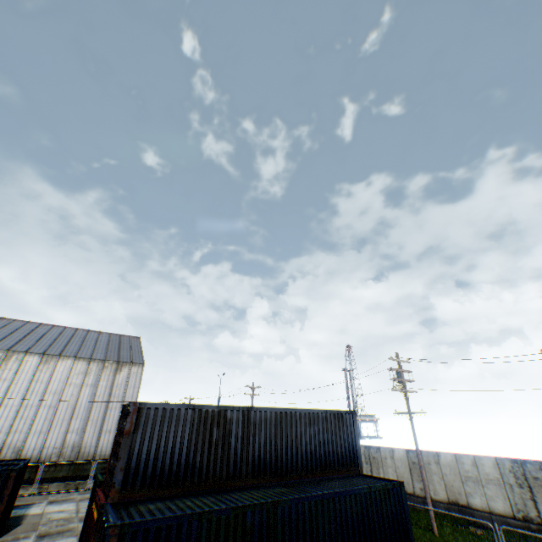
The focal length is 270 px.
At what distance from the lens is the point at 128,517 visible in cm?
780

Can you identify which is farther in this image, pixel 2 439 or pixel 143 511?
pixel 2 439

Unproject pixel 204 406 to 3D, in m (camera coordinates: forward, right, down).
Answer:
(11.70, -2.87, 5.87)

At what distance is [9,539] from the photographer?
45.3 feet

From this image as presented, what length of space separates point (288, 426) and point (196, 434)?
4654mm

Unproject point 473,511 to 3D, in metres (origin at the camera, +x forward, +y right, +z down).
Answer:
(16.88, 12.63, 15.00)

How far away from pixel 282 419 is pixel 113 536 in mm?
7947

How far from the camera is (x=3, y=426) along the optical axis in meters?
24.2

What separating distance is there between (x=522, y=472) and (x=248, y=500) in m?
16.7

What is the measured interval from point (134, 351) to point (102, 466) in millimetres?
13812

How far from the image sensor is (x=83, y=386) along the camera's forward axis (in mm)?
28953

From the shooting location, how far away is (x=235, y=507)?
8.62m

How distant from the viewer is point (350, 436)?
1513cm

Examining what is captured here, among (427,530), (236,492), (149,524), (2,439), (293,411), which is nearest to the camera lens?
(149,524)

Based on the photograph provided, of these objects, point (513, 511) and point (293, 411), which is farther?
point (513, 511)

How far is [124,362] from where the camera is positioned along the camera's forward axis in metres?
32.5

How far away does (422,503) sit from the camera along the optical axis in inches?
761

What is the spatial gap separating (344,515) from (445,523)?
36.3 ft

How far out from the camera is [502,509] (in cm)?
1587

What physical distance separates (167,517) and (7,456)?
2671cm

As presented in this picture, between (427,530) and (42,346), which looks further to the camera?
(42,346)

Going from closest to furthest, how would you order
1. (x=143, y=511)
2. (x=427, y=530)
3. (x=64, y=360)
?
(x=143, y=511)
(x=427, y=530)
(x=64, y=360)

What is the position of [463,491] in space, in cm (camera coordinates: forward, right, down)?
(1758, 1250, 1431)
